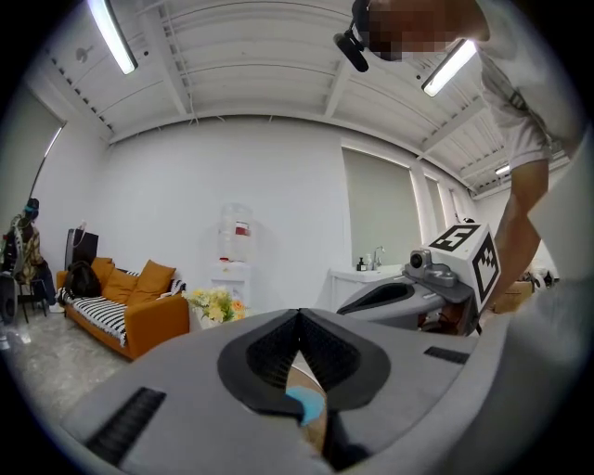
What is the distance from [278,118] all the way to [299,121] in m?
0.294

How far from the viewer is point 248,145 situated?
1477 mm

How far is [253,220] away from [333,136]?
1.629 m

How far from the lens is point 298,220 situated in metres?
1.412

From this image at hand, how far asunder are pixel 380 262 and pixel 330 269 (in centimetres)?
74.0

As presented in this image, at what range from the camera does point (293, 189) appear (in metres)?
1.461

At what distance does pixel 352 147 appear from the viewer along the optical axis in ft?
6.192

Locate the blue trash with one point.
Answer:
[305, 405]

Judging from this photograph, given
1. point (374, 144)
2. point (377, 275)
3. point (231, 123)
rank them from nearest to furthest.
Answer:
point (377, 275) < point (231, 123) < point (374, 144)

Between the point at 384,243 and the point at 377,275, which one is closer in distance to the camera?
the point at 377,275

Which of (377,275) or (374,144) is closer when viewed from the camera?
(377,275)

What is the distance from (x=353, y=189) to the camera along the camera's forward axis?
1.711 meters

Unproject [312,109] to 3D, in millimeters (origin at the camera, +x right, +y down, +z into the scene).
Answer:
(209, -1764, 1517)

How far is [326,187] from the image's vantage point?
60.22 inches

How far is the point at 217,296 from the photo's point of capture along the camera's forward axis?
0.396 meters

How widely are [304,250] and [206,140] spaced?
6.135 feet

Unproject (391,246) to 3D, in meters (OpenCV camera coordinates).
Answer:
(1.253, 0.104, 1.664)

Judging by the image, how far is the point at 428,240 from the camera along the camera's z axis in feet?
5.903
